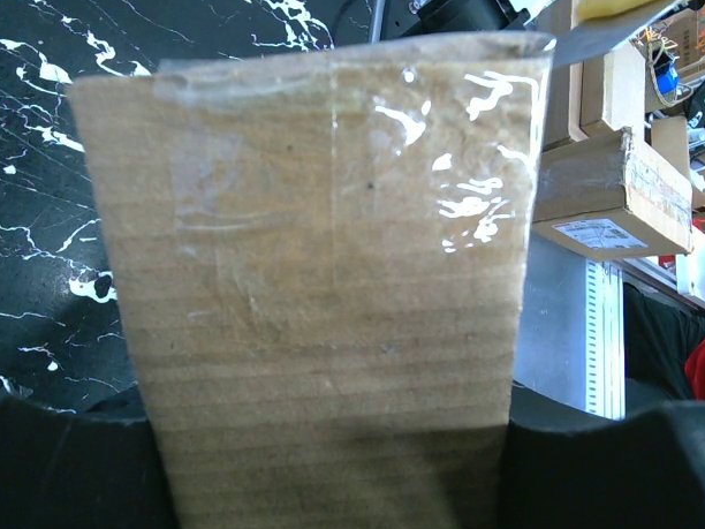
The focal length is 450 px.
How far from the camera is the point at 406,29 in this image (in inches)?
21.09

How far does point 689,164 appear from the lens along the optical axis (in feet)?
8.642

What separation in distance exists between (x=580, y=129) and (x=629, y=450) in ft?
2.301

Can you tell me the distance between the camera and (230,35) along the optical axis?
16.32 inches

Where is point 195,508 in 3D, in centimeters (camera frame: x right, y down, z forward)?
(-2.4, 3.7, 6.7)

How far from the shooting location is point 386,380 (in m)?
0.060

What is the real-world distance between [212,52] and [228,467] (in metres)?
0.416

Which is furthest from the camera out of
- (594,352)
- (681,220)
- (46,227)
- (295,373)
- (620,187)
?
(594,352)

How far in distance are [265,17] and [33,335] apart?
348 millimetres

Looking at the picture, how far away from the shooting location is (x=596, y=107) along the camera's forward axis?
0.633 m

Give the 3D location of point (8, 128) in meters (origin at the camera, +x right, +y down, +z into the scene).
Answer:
(-0.236, -0.093, 0.304)

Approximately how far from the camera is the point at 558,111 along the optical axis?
647 millimetres

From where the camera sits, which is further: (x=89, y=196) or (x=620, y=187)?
(x=620, y=187)

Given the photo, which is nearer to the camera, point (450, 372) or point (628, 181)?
point (450, 372)

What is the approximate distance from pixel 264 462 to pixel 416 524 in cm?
2.7

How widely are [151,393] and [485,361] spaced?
4.6 centimetres

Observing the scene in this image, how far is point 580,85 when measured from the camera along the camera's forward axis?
663 millimetres

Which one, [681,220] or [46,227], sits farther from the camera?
[681,220]

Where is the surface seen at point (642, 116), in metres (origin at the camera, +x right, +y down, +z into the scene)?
(0.456, -0.232, 0.705)

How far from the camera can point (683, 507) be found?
33mm

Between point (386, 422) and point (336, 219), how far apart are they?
0.098 ft

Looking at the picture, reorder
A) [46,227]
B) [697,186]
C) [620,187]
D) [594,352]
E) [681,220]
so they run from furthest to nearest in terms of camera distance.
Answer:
[697,186]
[594,352]
[681,220]
[620,187]
[46,227]

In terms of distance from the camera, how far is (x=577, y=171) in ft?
1.937
